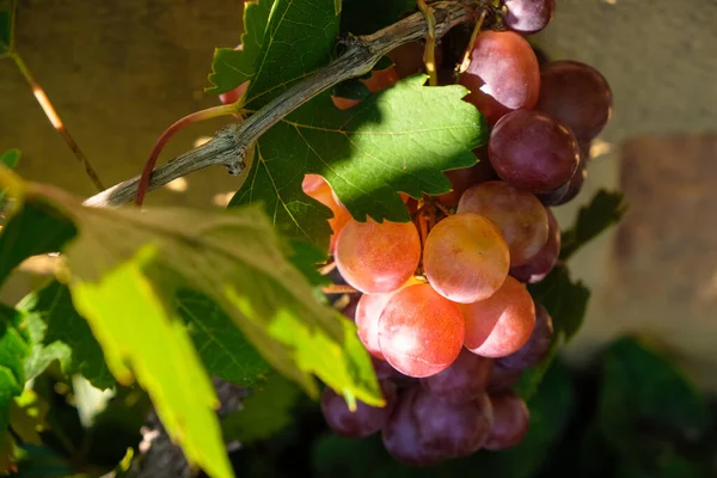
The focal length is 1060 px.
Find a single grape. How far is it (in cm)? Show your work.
Location: (421, 331)
Endpoints: (417, 285), (423, 377)
Apparent size = sqrt((423 - 417)^2 + (377 - 285)^2) = 92 px
Physical size ≈ 2.0 cm
Depth = focal length * physical size / apparent size = 1060 * 2.0 / 92 = 23.0 cm
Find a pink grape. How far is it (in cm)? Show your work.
Location: (533, 151)
Endpoints: (490, 134), (576, 169)
Apparent size = sqrt((576 - 490)^2 + (169 - 134)^2) = 93 px
Physical size ≈ 2.0 cm
Depth = focal length * physical size / apparent size = 1060 * 2.0 / 93 = 22.8 cm
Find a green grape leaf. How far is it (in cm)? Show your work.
Location: (363, 154)
Endpoints: (232, 200), (480, 116)
Apparent size = sqrt((480 - 232)^2 + (200 - 116)^2) = 262 px
Physical size ≈ 5.8 cm
Depth = focal length * physical size / apparent size = 1060 * 5.8 / 262 = 23.5 cm
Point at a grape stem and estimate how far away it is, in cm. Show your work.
Location: (169, 136)
Endpoints: (135, 203), (230, 104)
Apparent size = sqrt((230 - 135)^2 + (203 - 104)^2) = 137 px
Physical size ≈ 2.9 cm
Depth = focal length * physical size / apparent size = 1060 * 2.9 / 137 = 22.4 cm
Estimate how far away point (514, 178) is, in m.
0.233
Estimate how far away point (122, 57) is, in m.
0.298
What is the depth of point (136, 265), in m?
0.160
